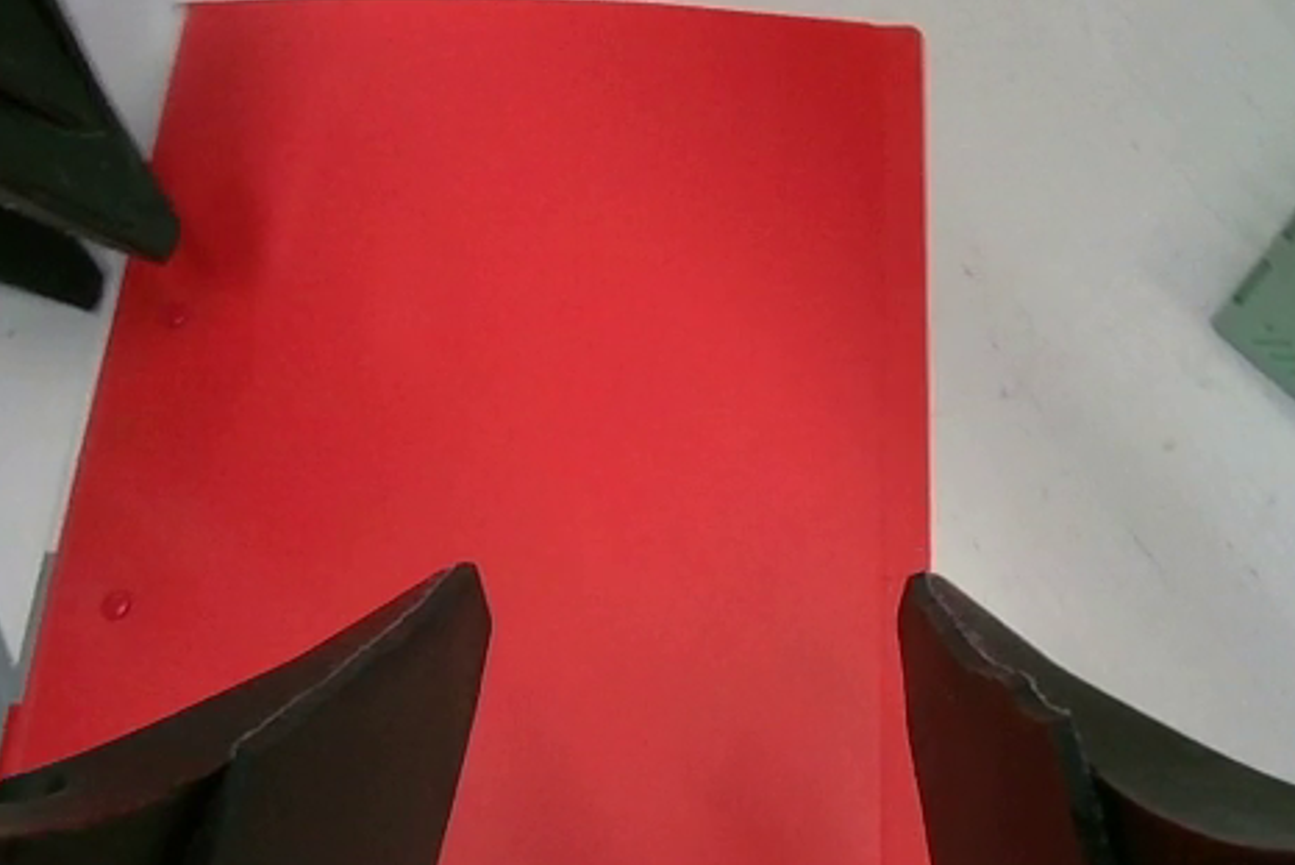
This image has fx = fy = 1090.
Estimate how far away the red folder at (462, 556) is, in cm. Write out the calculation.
Real size ≈ 24.2 cm
Opposite edges: (59, 556), (926, 556)
Size in pixels = 926 − 59 = 867 px
Depth = focal length × real size ÷ size in pixels = 1090 × 24.2 ÷ 867 = 30.4 cm
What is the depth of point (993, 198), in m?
0.332
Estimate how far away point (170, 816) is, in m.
0.070
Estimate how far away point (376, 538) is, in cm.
30.2
